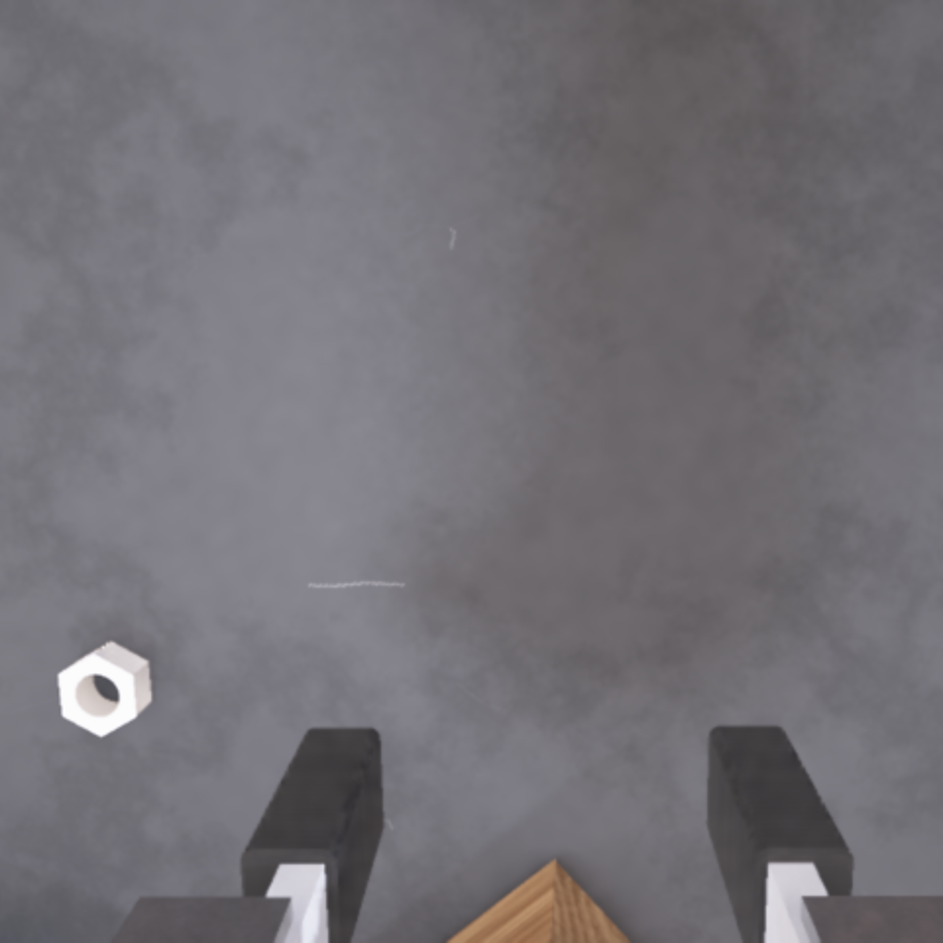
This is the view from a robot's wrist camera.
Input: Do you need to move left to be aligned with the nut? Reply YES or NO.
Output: YES
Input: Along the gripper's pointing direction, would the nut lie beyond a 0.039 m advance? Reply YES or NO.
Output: YES
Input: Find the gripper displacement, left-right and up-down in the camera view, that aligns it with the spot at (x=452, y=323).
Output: 0.019 m to the left; 0.058 m up
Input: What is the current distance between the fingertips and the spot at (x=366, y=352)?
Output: 0.104 m
